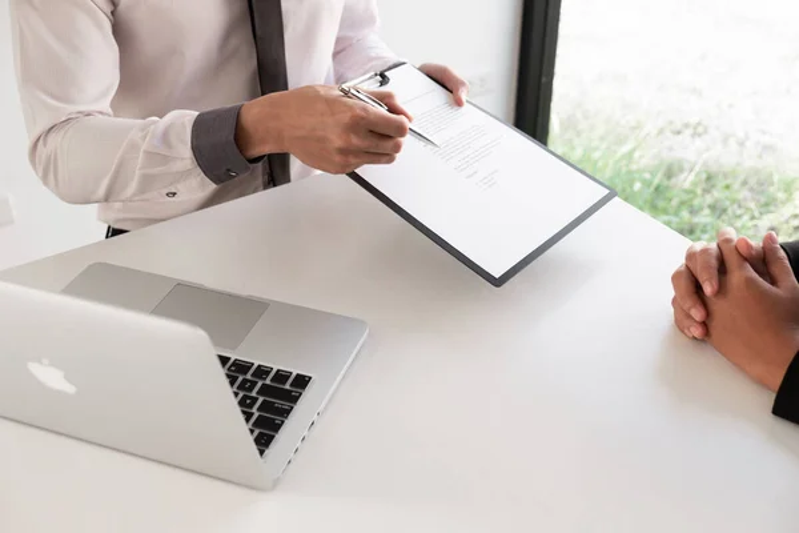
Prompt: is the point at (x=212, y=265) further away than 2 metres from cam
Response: Nope

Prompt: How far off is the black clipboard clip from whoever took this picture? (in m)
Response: About 1.47 metres

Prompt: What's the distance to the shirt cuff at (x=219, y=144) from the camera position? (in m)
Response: About 1.37 metres

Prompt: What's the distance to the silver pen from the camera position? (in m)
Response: About 1.36 metres

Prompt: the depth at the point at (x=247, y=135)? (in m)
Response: About 1.38 metres

